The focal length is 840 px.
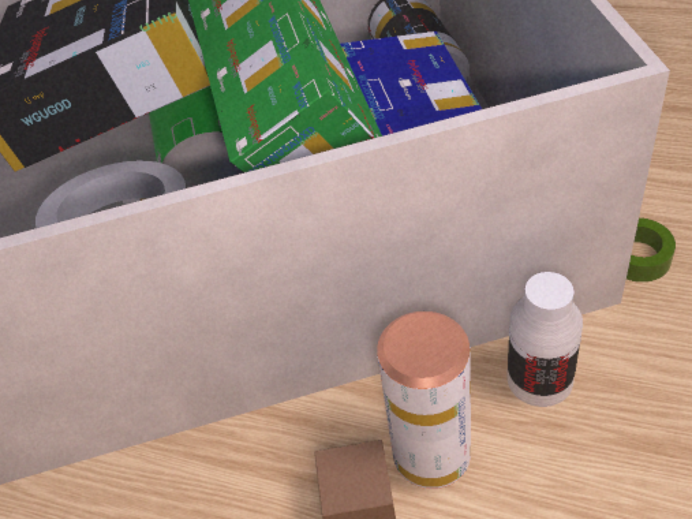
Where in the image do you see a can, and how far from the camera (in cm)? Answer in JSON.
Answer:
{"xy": [427, 396], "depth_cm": 47.5}

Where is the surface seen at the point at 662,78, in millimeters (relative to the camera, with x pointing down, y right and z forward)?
(-104, 182, 484)

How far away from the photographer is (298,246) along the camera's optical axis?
0.507 meters

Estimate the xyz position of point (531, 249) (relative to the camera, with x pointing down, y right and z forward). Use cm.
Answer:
(-0.7, 12.5, 56.9)

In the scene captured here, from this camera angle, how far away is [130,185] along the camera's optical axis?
0.624 metres

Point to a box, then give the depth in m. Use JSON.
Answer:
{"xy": [90, 55], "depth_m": 0.549}

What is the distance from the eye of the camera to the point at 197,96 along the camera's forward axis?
72.7 cm

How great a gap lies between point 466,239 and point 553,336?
83 mm

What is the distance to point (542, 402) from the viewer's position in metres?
0.594

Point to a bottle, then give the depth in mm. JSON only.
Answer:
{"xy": [543, 340], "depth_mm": 543}

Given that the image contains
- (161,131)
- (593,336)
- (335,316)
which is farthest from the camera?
(161,131)

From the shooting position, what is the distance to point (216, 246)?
48.9cm

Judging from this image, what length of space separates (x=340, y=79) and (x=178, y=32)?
0.376 feet

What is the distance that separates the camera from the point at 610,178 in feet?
1.760

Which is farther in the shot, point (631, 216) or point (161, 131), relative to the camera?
point (161, 131)

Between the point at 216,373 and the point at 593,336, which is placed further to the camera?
the point at 593,336

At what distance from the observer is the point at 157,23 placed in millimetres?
544

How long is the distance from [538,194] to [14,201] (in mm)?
511

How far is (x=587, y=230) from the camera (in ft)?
1.869

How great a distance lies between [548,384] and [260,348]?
7.74 inches
